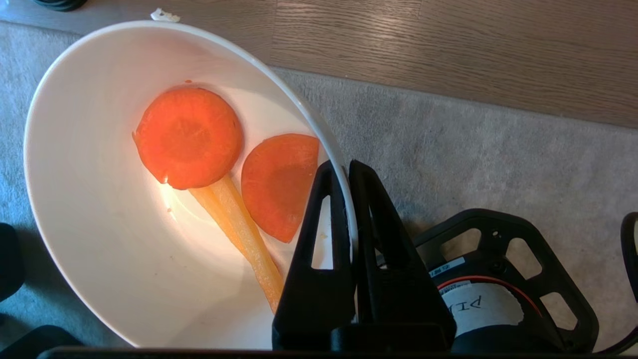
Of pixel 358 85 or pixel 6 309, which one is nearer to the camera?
pixel 358 85

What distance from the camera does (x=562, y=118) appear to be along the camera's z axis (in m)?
0.665

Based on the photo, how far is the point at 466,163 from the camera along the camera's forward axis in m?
0.718

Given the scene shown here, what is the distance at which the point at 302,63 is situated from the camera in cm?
71.7

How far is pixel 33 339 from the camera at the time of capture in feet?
3.278

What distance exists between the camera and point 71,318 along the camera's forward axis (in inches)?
40.88

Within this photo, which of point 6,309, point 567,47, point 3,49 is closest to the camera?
point 567,47

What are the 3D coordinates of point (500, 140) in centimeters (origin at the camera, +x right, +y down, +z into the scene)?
(39.3, -8.9, 69.4)

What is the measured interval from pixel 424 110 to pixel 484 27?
19.8cm

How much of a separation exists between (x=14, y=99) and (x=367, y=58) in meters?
0.949

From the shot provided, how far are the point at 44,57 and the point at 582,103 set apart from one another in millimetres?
1272

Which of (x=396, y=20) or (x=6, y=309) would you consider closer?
(x=396, y=20)

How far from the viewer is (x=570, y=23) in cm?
61.8

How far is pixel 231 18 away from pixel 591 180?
2.864 ft

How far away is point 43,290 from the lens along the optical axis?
102.3 cm

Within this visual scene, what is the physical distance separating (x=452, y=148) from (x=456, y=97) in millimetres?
110

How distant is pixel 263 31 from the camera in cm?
71.2

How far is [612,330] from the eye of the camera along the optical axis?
760mm

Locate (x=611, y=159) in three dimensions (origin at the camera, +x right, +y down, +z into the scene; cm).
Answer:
(61.9, -4.5, 67.0)

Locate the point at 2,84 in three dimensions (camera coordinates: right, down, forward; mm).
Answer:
(-857, -261, 850)

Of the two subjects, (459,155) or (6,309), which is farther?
(6,309)

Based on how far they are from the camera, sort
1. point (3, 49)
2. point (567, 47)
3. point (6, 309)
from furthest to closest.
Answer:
point (6, 309), point (3, 49), point (567, 47)

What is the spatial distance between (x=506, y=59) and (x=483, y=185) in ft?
0.890
